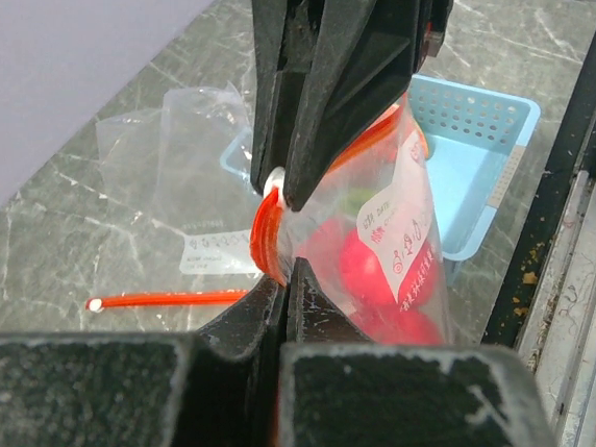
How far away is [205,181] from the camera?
0.576 m

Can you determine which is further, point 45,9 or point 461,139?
point 45,9

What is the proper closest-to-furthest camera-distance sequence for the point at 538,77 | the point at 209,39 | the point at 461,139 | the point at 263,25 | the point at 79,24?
the point at 263,25
the point at 461,139
the point at 538,77
the point at 79,24
the point at 209,39

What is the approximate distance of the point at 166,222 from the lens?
55.2 centimetres

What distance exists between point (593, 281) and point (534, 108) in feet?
0.594

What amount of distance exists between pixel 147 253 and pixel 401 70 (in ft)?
1.473

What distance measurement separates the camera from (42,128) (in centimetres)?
66.7

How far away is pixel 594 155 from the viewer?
450mm

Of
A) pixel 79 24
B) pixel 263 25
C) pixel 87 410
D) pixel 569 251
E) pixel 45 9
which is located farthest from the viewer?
pixel 79 24

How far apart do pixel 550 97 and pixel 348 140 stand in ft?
1.603

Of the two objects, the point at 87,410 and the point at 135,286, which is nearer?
the point at 87,410

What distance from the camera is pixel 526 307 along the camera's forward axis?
15.76 inches

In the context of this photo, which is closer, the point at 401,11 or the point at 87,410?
the point at 87,410

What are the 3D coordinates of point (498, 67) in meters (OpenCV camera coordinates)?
(0.286, -0.223, 0.565)

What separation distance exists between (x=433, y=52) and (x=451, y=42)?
0.521 metres

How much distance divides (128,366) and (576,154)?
576mm

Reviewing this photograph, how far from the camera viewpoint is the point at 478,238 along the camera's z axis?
345mm

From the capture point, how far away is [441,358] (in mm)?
34

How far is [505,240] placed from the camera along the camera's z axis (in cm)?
42.8

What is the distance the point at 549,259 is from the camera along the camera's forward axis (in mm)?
406

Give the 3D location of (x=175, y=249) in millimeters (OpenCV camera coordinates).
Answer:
(-156, 33, 524)

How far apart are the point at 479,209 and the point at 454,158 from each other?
7.8cm

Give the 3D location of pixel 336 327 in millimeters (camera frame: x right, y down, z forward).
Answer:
(8, 22, 85)
